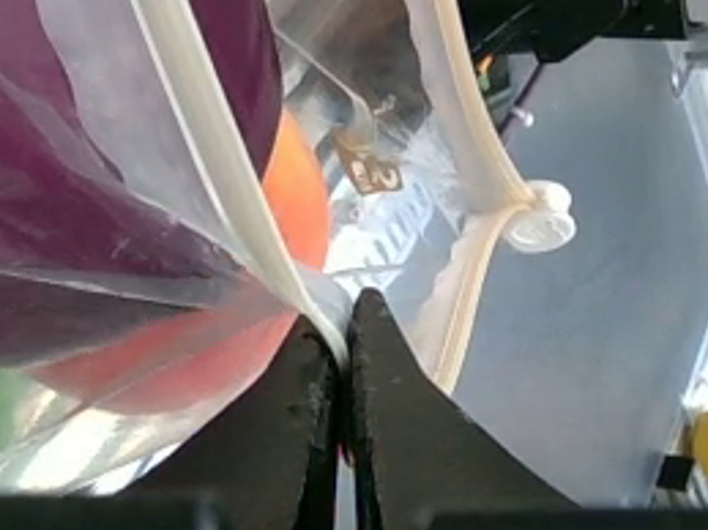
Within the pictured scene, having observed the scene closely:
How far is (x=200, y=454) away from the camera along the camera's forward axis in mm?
90

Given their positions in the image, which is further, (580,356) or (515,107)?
(580,356)

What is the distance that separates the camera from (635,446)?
80.9 cm

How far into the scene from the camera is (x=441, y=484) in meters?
0.08

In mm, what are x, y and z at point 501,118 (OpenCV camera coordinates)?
(84, -85, 604)

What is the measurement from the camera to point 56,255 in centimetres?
15.0

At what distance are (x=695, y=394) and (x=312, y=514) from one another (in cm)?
89.1

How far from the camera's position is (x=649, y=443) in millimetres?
829

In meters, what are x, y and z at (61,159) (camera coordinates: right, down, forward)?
(-0.040, -0.015, 0.143)

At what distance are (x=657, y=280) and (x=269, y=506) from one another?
0.79 m

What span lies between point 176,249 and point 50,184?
0.063 ft

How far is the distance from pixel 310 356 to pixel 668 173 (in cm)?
76.9

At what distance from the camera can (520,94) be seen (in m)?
0.62

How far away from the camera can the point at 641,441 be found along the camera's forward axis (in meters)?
0.82

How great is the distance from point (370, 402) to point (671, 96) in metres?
0.79

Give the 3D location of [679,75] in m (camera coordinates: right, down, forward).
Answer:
(0.262, -0.155, 0.848)

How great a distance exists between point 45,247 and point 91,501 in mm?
120

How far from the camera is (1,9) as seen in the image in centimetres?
13.8

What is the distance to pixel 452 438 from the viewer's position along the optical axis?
0.309 feet
